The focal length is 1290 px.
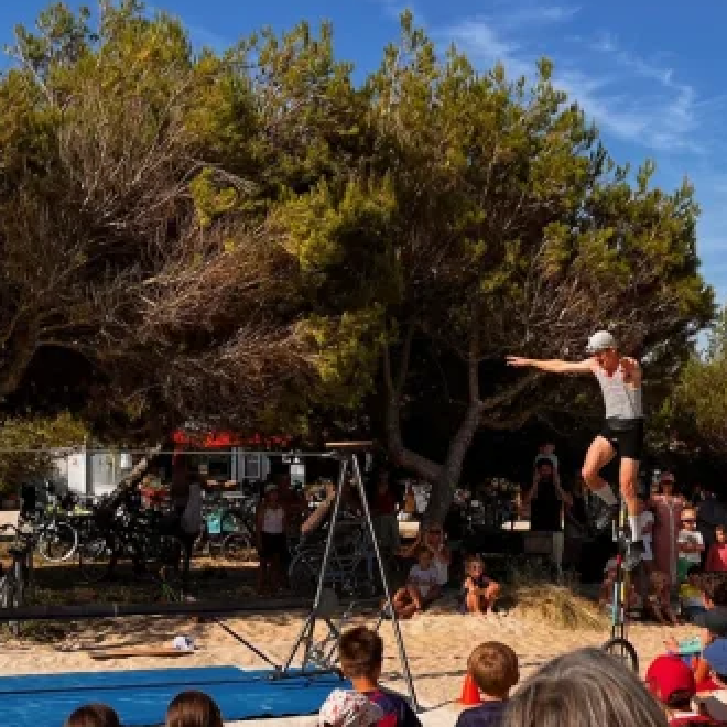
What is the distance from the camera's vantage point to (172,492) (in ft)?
56.2

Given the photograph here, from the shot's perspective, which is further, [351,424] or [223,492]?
[223,492]

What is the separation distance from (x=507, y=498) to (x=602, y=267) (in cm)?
752

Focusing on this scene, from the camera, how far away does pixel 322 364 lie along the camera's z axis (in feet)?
48.0

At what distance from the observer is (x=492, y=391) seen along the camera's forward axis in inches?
755

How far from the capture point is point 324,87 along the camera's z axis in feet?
53.0

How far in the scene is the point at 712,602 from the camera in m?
6.29

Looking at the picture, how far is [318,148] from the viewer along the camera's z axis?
15.7m

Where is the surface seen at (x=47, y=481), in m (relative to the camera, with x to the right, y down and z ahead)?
(-5.90, 2.21, 24.17)

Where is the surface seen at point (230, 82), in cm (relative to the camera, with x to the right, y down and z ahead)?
(-151, -317, 1498)

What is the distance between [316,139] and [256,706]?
8.11 m

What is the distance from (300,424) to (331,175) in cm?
305

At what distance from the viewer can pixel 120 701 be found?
9.88m

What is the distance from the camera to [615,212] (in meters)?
18.8

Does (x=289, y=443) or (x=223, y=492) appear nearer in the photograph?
(x=289, y=443)

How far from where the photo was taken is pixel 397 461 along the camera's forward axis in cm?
1846

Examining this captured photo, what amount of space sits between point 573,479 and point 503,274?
5171 millimetres

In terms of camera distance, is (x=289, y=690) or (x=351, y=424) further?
(x=351, y=424)

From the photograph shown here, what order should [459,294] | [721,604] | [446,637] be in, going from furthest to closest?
1. [459,294]
2. [446,637]
3. [721,604]

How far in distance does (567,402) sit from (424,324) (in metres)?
2.66

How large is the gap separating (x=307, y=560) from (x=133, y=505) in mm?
4133

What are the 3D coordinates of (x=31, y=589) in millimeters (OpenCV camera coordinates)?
(-3966, 2702, 15380)

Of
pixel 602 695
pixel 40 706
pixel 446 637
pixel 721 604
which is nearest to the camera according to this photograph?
pixel 602 695
